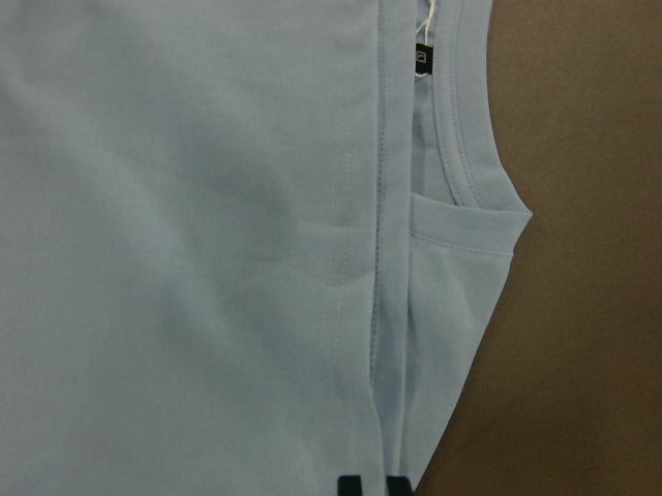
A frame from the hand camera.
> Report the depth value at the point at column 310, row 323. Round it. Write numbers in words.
Twenty centimetres
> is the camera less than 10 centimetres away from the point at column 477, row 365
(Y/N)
N
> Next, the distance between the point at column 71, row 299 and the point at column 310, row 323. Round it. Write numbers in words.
Eleven centimetres
